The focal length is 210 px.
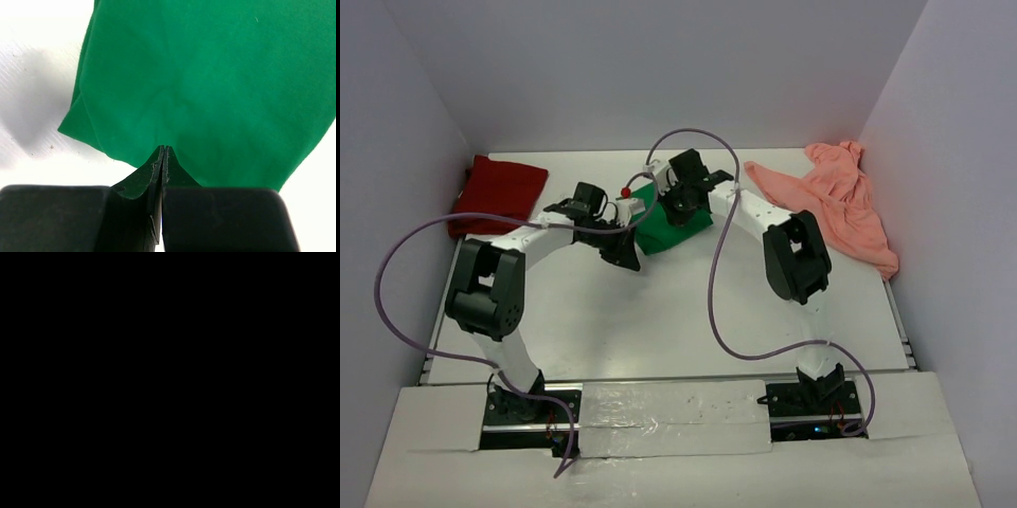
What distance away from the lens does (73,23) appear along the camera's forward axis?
0.581 feet

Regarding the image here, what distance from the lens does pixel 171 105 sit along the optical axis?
175mm

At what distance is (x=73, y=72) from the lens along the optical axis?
0.612ft

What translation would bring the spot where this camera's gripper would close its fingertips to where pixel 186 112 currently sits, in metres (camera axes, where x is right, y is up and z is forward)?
(0.018, 0.030, 0.028)

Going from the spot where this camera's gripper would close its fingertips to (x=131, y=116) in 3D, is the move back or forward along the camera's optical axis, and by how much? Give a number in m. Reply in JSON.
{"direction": "forward", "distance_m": 0.021}

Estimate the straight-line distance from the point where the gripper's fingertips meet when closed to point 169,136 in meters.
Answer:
0.031

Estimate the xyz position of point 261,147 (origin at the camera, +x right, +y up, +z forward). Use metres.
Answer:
(0.079, -0.019, 0.180)

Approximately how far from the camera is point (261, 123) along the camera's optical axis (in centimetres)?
17.7

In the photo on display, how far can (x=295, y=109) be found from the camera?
0.567 feet

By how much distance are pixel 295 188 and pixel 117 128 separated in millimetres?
189

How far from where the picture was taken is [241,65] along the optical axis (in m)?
0.169

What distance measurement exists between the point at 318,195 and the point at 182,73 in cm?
19.0

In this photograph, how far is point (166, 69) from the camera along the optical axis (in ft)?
0.550

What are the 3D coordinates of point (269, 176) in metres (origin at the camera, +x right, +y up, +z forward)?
(0.088, -0.046, 0.185)

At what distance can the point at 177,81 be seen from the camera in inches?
6.74

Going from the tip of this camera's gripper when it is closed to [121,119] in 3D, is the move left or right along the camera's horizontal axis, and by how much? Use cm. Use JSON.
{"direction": "left", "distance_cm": 3.6}

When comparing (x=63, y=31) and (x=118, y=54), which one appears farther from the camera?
(x=63, y=31)

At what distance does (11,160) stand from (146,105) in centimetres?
15.5

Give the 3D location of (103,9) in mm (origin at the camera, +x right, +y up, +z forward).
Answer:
(-50, 84, 148)

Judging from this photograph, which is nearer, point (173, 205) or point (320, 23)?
point (173, 205)

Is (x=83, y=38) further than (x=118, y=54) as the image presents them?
Yes

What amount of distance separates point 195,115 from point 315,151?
0.426ft

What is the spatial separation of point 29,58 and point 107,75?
8.5cm

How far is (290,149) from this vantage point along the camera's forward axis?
0.588 ft

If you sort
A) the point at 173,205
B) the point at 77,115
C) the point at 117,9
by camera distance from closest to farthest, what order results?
the point at 173,205
the point at 117,9
the point at 77,115

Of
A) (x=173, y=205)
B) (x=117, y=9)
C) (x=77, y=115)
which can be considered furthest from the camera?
(x=77, y=115)

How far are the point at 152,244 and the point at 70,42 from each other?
177 mm
